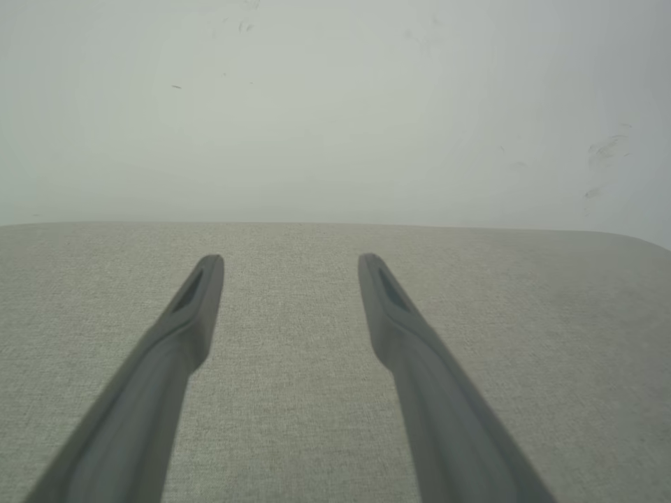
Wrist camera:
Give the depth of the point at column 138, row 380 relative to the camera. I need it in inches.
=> About 2.5 inches.
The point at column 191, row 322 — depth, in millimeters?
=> Somewhere near 76 millimeters.
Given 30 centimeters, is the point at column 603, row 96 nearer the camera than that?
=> No.
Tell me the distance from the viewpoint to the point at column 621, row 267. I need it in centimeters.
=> Estimated at 47.1 centimeters.
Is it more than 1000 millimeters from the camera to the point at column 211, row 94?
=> No.
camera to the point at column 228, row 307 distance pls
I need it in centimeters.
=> I'd say 30.0 centimeters.
